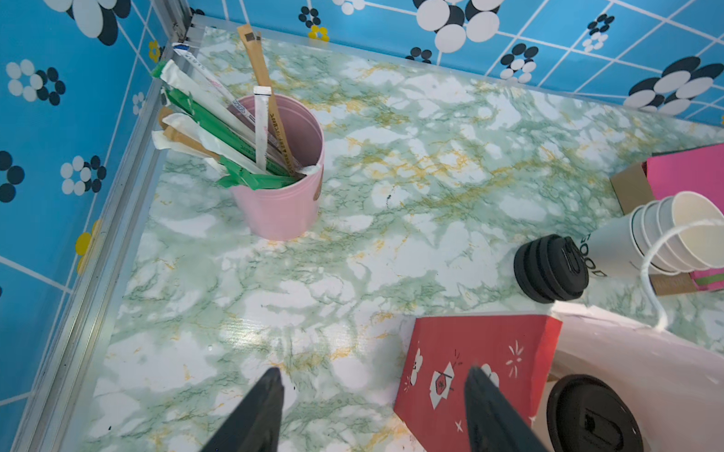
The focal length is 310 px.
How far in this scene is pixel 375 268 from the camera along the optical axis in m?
0.44

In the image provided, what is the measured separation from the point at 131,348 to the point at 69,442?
89mm

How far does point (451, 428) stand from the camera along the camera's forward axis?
0.24 meters

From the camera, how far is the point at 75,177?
38.6 cm

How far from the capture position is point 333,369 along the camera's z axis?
1.292ft

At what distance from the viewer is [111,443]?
342 millimetres

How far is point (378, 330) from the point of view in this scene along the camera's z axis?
41.5cm

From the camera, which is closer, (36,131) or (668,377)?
(668,377)

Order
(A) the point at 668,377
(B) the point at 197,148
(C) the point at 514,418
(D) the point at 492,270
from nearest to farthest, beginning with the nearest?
(C) the point at 514,418 < (B) the point at 197,148 < (A) the point at 668,377 < (D) the point at 492,270

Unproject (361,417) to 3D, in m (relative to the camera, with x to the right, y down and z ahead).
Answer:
(0.001, 0.214, 0.384)

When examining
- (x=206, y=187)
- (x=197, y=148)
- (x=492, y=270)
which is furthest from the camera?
(x=492, y=270)

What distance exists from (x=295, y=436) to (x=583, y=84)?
2.524 feet

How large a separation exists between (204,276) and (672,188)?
75.6cm

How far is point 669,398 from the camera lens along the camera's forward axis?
0.916 feet

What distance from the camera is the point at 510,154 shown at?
532 mm

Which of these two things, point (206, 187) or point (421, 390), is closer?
point (421, 390)

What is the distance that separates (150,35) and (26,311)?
1.282 feet

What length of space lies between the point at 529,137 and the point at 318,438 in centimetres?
55.1

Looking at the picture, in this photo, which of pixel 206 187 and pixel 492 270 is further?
pixel 492 270

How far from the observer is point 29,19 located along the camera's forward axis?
0.30m

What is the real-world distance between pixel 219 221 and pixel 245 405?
38.2 cm

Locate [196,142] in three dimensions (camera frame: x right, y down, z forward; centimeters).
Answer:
(-12.3, -6.0, 23.2)

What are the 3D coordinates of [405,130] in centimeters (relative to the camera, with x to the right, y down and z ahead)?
(7.6, -15.2, 51.0)
